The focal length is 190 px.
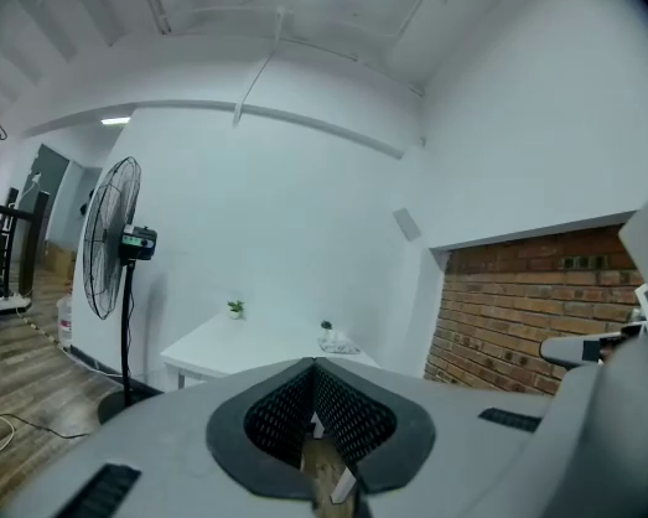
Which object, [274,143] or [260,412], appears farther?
[274,143]

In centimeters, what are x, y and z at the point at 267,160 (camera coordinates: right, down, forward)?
(-34.5, -61.8, 106.1)

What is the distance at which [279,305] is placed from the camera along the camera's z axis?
3.319 feet

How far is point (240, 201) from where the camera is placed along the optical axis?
1006mm

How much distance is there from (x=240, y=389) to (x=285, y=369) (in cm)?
2.9

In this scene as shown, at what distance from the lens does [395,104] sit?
1273mm

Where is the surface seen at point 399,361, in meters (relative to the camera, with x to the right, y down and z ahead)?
(0.459, 0.603, 0.994)

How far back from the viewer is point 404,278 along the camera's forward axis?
119.0 centimetres

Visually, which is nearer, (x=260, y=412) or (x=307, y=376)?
(x=260, y=412)

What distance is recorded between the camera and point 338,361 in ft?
0.33

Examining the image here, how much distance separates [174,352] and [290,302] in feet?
2.20

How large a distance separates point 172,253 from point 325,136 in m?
1.23

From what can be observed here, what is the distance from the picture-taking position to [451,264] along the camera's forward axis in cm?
106.2

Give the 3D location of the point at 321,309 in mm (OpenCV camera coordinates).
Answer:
(-12, 294, 1067)

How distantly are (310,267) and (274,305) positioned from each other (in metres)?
0.30

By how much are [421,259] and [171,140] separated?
5.911 feet

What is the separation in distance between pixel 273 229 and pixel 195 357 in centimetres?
76.8

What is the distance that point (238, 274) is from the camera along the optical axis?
3.187 ft

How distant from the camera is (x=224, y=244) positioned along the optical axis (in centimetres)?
96.6

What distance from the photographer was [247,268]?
98.6cm

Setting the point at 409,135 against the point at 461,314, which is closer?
the point at 461,314

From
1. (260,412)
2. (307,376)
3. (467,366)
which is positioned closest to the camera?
(260,412)

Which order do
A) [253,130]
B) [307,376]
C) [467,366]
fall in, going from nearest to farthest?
[307,376], [467,366], [253,130]
